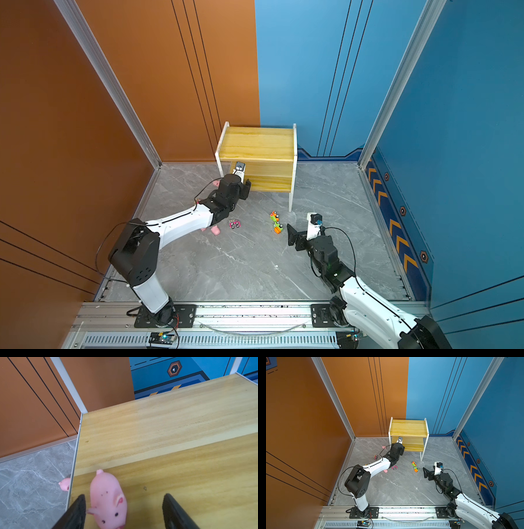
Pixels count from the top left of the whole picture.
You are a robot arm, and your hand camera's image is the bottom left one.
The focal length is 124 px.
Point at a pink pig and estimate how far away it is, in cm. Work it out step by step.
Location: (108, 504)
Opposite edges: (90, 499), (127, 505)
Size in the image = √((127 − 90)² + (505 − 499)²) = 37 px
True size ≈ 3.2 cm
Depth = focal length × true size ÷ size in the image = 124 × 3.2 ÷ 37 = 10.7 cm
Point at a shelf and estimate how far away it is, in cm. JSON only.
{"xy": [182, 455], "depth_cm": 14.3}
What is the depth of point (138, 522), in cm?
11.2
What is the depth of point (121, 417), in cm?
20.7
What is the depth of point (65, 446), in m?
0.416
